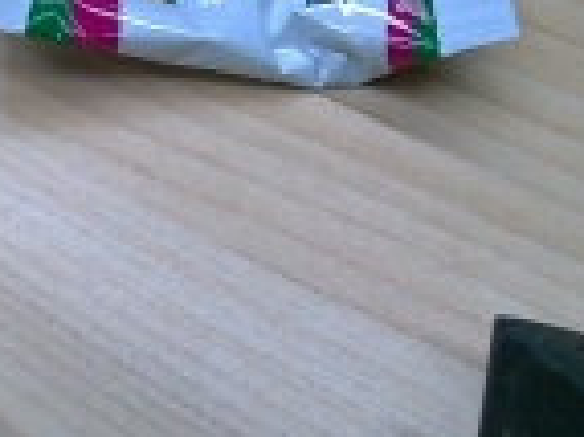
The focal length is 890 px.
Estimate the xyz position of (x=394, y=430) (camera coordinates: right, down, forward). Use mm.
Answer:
(12, 26, 112)

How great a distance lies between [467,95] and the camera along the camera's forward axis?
14.8cm

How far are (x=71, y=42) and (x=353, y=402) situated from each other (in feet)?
0.21

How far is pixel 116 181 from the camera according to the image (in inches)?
4.98

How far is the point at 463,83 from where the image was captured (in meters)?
0.15

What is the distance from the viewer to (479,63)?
0.502ft

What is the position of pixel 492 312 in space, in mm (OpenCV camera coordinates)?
(26, 13, 125)

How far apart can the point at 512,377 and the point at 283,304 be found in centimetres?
3.7

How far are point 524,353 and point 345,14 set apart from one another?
2.70 inches

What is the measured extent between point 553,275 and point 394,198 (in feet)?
0.08

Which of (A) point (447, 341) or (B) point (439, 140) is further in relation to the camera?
(B) point (439, 140)

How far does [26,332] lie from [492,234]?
66 millimetres

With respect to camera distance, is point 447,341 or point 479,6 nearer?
point 447,341

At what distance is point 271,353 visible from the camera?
0.378ft

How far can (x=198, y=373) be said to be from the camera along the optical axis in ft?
0.36

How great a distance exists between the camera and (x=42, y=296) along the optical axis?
0.372ft

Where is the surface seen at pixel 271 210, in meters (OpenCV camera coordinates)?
(-0.003, -0.001, 0.128)

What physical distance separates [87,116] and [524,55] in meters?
0.07

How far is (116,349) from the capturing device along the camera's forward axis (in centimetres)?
11.1

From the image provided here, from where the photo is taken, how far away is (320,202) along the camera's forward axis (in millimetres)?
131
